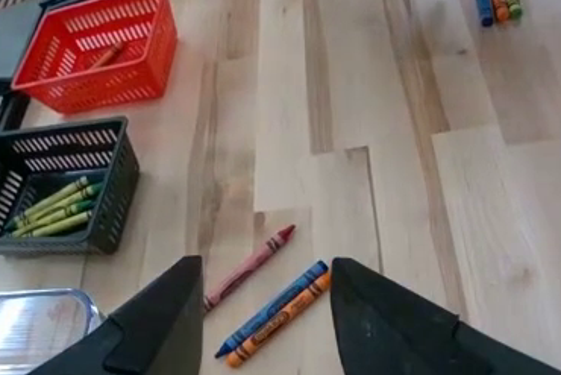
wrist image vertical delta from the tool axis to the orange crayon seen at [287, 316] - 124 millimeters down.
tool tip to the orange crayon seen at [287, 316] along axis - 169 millimeters.
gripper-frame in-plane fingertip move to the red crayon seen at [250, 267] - 7 millimeters right, 109 millimeters down.
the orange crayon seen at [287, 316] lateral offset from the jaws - 29 millimeters right.
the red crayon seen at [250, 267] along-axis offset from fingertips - 205 millimeters.
